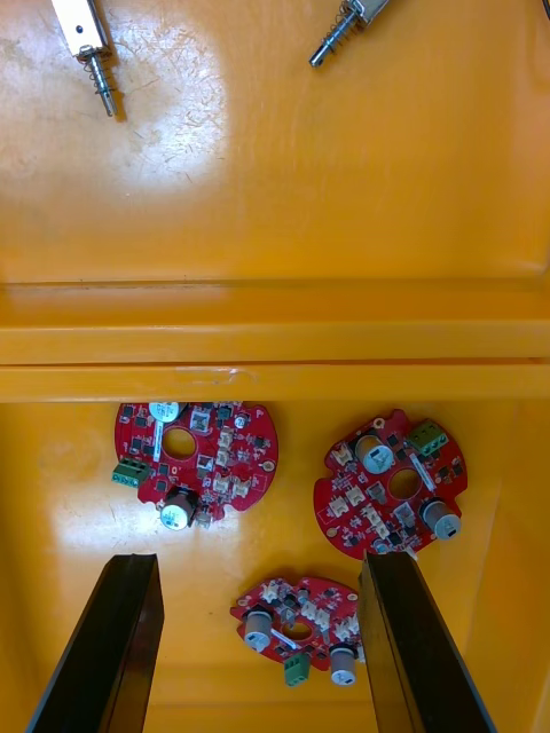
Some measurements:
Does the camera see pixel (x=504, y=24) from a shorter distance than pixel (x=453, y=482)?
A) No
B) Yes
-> B
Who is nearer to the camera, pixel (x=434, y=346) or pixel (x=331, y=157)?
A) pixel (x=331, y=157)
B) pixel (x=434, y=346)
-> B
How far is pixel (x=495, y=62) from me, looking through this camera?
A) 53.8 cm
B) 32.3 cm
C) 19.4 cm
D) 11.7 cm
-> C
